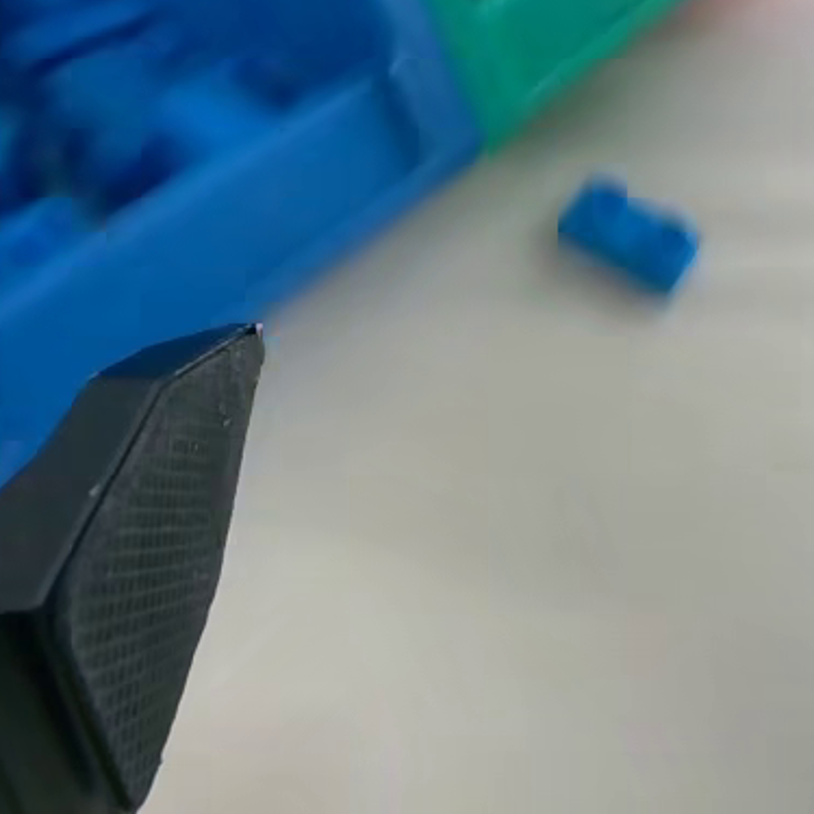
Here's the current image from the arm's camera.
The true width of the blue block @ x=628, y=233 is 1.5 cm.
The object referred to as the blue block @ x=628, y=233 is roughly 2.9 cm long.
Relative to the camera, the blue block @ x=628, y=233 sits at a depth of 19.2 cm.
